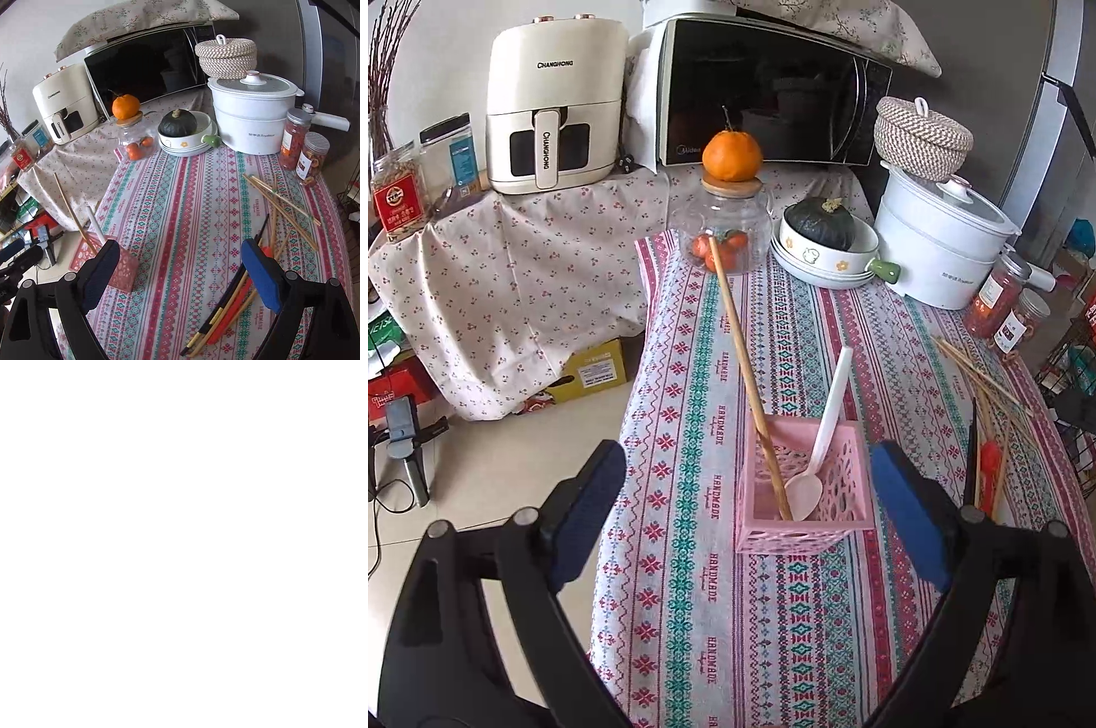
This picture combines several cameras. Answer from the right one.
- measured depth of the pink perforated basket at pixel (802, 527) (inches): 6.8
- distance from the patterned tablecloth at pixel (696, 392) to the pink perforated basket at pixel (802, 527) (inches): 7.7
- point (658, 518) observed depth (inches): 10.1
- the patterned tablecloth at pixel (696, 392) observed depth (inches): 13.5
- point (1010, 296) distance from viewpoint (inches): 15.2
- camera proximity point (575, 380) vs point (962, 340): point (962, 340)
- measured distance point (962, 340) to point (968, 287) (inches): 3.3
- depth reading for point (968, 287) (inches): 17.2
